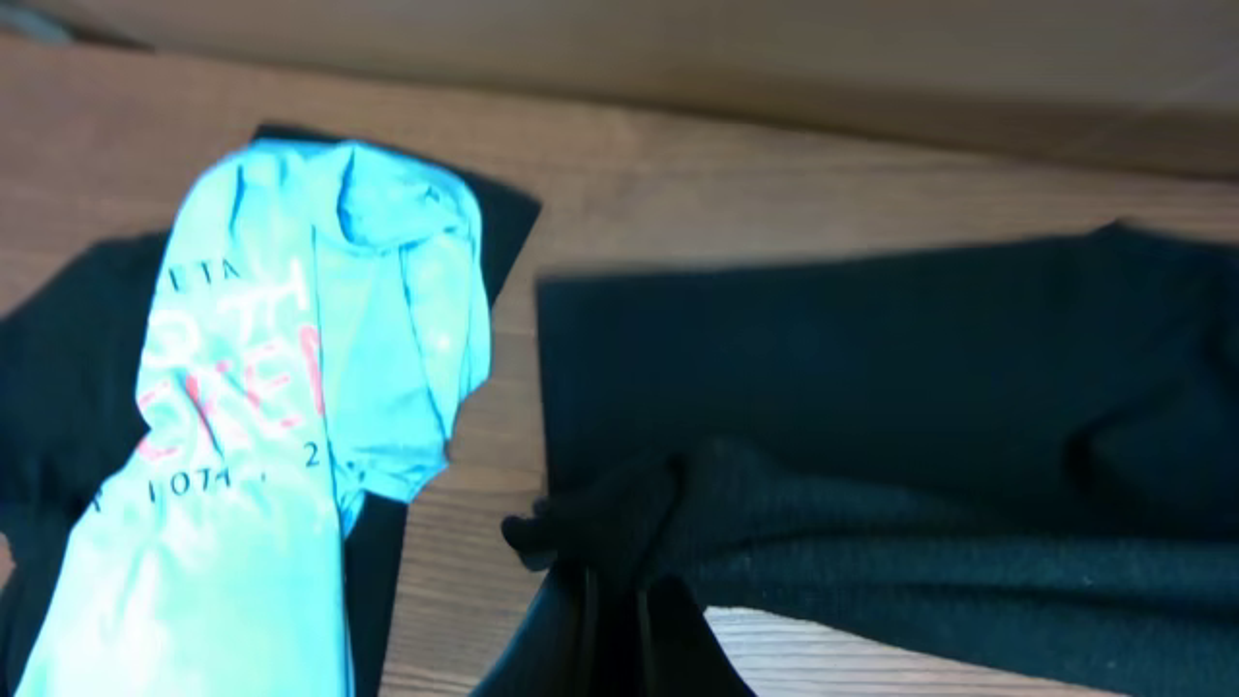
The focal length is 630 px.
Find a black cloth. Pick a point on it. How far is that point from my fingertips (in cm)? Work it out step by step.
Where the fingertips would meet: pixel (616, 572), depth ≈ 9.5 cm
Black cloth: pixel (901, 444), depth ≈ 38.8 cm
Ahead = object depth - fingertip depth = 38.8 - 9.5 = 29.3 cm
Right of the fingertips ≈ 17.4 cm
Down from the fingertips ≈ 2.5 cm
Total distance = sqrt(ahead^2 + right^2 + down^2) = sqrt(29.3^2 + 17.4^2 + 2.5^2) = 34.2 cm
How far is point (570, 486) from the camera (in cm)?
39.2
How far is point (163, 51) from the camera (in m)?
0.449
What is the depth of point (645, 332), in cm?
41.0
